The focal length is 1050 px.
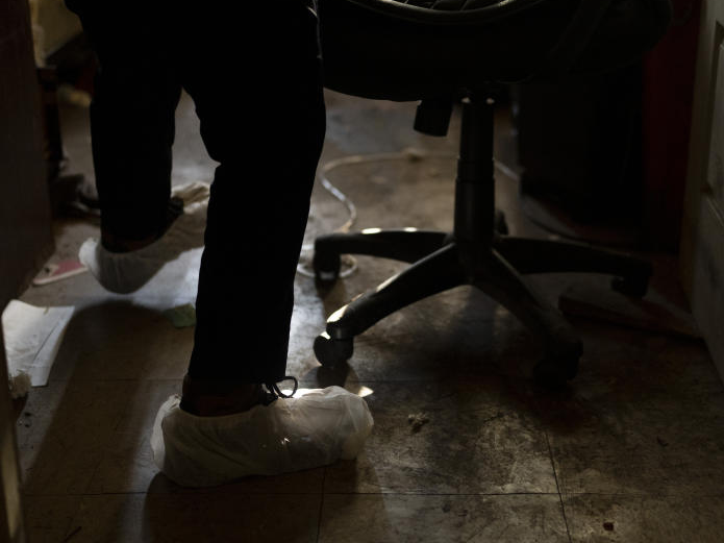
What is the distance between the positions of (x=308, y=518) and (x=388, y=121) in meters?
1.90

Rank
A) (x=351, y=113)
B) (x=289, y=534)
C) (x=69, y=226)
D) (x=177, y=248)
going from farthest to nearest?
(x=351, y=113), (x=69, y=226), (x=177, y=248), (x=289, y=534)

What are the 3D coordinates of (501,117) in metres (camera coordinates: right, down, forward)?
(0.40, -0.44, 3.06)

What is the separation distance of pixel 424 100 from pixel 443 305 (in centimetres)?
42

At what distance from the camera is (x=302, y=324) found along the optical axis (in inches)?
66.6

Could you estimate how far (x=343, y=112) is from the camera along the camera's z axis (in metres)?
3.06

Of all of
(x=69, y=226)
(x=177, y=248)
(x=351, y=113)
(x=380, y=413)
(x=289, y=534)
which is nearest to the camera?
(x=289, y=534)

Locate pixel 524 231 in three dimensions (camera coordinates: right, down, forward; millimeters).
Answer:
(322, -78, 2108)

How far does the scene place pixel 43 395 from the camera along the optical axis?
1462 millimetres

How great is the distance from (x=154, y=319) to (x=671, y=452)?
828mm

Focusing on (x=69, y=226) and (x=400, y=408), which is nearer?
(x=400, y=408)

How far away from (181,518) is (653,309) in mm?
897

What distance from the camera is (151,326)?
1.68 meters

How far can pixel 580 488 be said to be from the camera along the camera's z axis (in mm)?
1251

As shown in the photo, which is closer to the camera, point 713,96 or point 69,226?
point 713,96

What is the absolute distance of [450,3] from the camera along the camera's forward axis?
1.34 m

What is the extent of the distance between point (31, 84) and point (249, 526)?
36.2 inches

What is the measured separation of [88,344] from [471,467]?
66 cm

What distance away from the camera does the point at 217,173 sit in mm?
1141

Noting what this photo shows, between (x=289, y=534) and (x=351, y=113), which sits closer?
(x=289, y=534)

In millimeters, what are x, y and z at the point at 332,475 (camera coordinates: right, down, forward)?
(-35, 248, 1271)

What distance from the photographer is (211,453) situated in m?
1.22

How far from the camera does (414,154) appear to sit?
258 centimetres
